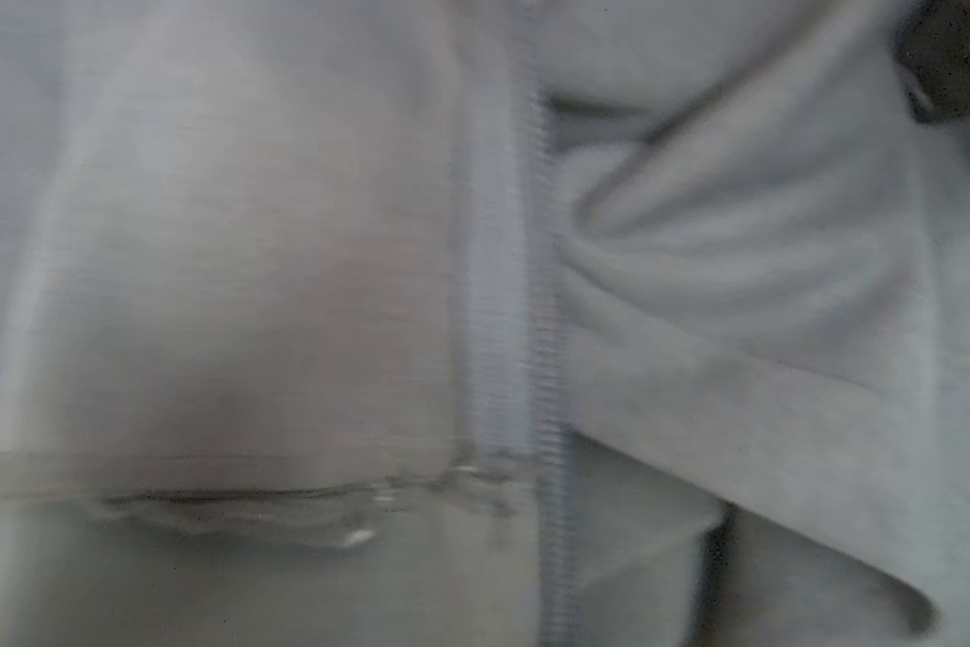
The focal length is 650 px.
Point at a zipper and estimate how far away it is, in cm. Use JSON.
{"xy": [511, 255], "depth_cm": 11.6}
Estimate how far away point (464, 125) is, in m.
0.119
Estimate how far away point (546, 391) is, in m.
0.115
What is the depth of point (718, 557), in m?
0.131
